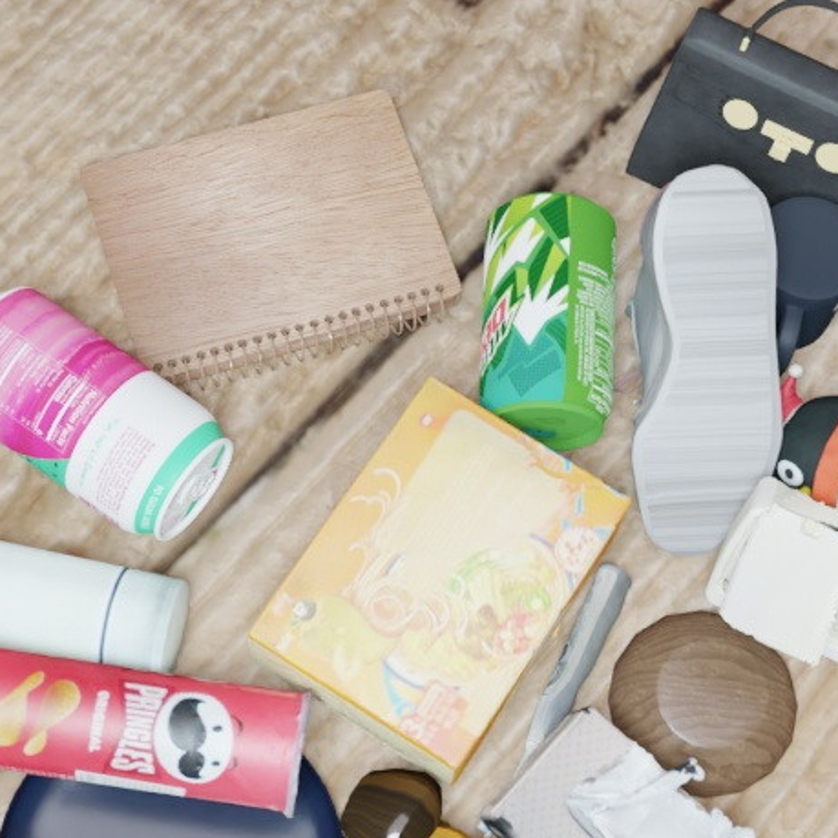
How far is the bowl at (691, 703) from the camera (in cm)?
101.2
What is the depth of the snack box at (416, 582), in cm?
99.6
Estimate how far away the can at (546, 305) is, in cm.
104.6
